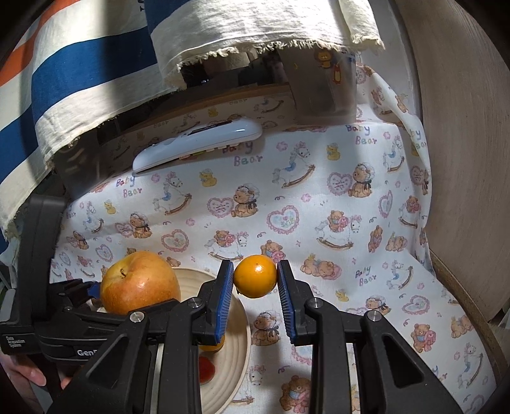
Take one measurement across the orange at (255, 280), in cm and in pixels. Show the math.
True size ~ 2.7 cm
Opposite edges: (255, 254), (255, 298)
Size in the image = 298 - 254 = 44 px
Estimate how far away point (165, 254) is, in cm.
22.9
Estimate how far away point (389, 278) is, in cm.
20.0
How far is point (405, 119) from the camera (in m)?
0.155
